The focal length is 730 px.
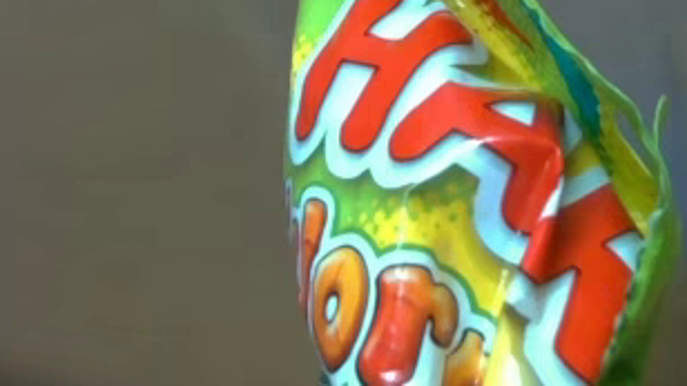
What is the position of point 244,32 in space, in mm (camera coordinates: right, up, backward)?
(-32, 55, -249)

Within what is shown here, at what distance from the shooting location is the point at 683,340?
26.8 centimetres

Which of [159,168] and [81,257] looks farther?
[81,257]

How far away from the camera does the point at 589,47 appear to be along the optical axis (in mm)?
204

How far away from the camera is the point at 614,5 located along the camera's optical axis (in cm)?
19.2

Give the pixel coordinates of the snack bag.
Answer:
(458, 304)

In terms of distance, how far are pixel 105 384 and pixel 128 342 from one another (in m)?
0.062

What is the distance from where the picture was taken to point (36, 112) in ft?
1.051

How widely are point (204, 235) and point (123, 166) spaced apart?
45mm

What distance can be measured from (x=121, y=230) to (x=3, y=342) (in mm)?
187

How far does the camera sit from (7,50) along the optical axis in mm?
301

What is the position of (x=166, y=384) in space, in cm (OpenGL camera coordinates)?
(-10.0, -11.0, -44.7)

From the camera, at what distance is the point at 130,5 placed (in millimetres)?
261

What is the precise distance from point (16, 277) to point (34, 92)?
0.152m

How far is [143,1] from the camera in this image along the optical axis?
257 mm

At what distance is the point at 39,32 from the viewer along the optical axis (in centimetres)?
28.7
